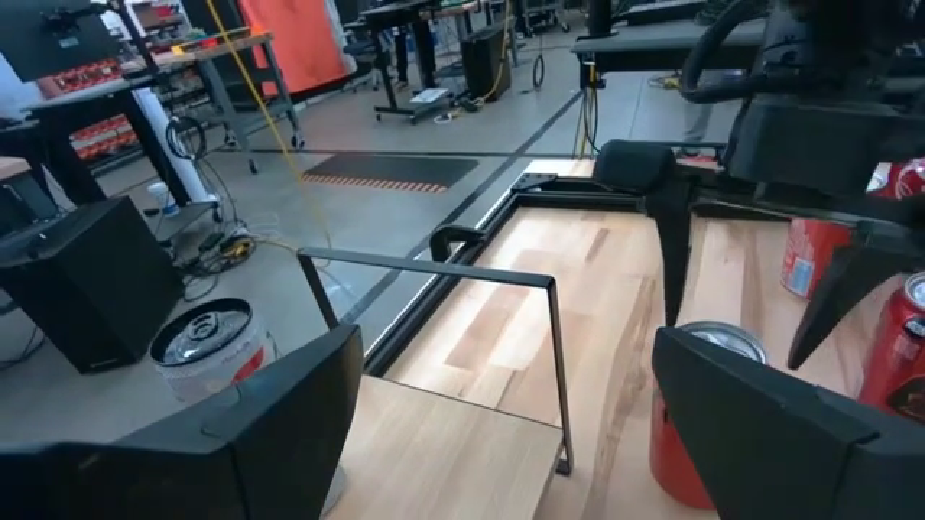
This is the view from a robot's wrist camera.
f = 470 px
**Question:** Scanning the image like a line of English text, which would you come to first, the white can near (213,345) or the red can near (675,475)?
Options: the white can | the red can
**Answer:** the white can

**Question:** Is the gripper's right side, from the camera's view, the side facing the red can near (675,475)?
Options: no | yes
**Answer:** yes

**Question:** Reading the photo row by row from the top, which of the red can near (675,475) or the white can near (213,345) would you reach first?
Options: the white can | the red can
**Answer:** the white can

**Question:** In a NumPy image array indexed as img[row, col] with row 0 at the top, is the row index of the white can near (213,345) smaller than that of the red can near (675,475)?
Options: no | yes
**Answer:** yes

